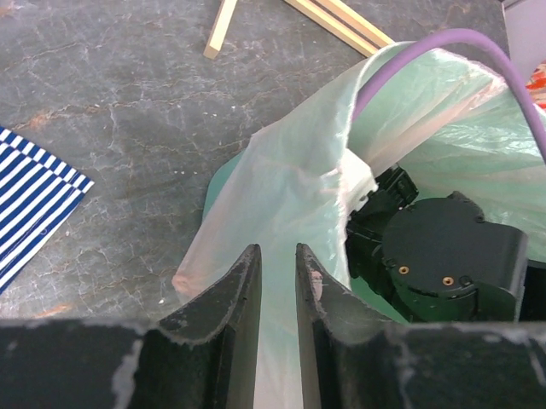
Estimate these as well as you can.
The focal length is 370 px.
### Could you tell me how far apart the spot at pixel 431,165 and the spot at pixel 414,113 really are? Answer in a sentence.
The distance from the spot at pixel 431,165 to the spot at pixel 414,113 is 8.1 cm.

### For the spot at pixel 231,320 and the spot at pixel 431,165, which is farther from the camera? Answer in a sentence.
Of the spot at pixel 231,320 and the spot at pixel 431,165, the camera is farther from the spot at pixel 431,165.

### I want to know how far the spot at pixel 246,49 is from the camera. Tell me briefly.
The depth of the spot at pixel 246,49 is 44.6 cm.

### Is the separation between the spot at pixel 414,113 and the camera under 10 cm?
No.

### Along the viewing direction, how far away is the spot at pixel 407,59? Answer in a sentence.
The camera sees the spot at pixel 407,59 at a depth of 18.6 cm.

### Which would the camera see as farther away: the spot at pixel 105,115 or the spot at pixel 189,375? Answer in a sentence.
Between the spot at pixel 105,115 and the spot at pixel 189,375, the greater distance from the camera belongs to the spot at pixel 105,115.

